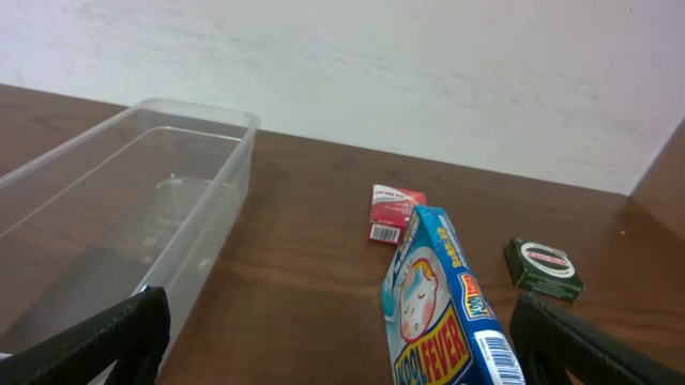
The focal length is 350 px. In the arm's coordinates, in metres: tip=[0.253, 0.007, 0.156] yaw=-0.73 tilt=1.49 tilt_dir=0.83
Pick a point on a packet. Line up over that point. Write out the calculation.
Packet: at (451, 349)
Where the gripper would land: below the image
Offset right in the image ~ 0.074 m
Offset up in the image ~ 0.061 m
Image right, in the arm's axes = (cos(yaw), sin(yaw)) = (cos(-0.73), sin(-0.73)) = (0.745, -0.667)
Image up, in the arm's axes = (-sin(yaw), cos(yaw)) = (0.667, 0.745)
Move = offset right * image right + offset up * image up = 0.074 * (0.745, -0.667) + 0.061 * (0.667, 0.745) = (0.096, -0.004) m
Goal = tip + move = (0.253, 0.007) + (0.096, -0.004) = (0.349, 0.003) m
Distance to move = sqrt(0.096**2 + (-0.004)**2) = 0.096 m
Lined up to begin with (within 0.02 m)? 0.096 >= 0.02, so no
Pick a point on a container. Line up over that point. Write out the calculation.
Container: at (120, 206)
Where the gripper would land: below the image
Offset right in the image ~ -0.213 m
Offset up in the image ~ 0.238 m
Image right, in the arm's axes = (cos(yaw), sin(yaw)) = (cos(-0.73), sin(-0.73)) = (0.745, -0.667)
Image up, in the arm's axes = (-sin(yaw), cos(yaw)) = (0.667, 0.745)
Move = offset right * image right + offset up * image up = -0.213 * (0.745, -0.667) + 0.238 * (0.667, 0.745) = (0.000, 0.319) m
Goal = tip + move = (0.253, 0.007) + (0.000, 0.319) = (0.253, 0.326) m
Distance to move = sqrt(0.000**2 + 0.319**2) = 0.319 m
Lined up to begin with (within 0.02 m)? 0.319 >= 0.02, so no
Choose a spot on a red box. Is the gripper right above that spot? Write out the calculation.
Red box: at (393, 201)
Where the gripper would land: below the image
Offset right in the image ~ 0.079 m
Offset up in the image ~ 0.292 m
Image right, in the arm's axes = (cos(yaw), sin(yaw)) = (cos(-0.73), sin(-0.73)) = (0.745, -0.667)
Image up, in the arm's axes = (-sin(yaw), cos(yaw)) = (0.667, 0.745)
Move = offset right * image right + offset up * image up = 0.079 * (0.745, -0.667) + 0.292 * (0.667, 0.745) = (0.254, 0.165) m
Goal = tip + move = (0.253, 0.007) + (0.254, 0.165) = (0.507, 0.172) m
Distance to move = sqrt(0.254**2 + 0.165**2) = 0.303 m
Lined up (within 0.02 m)? 0.303 >= 0.02, so no
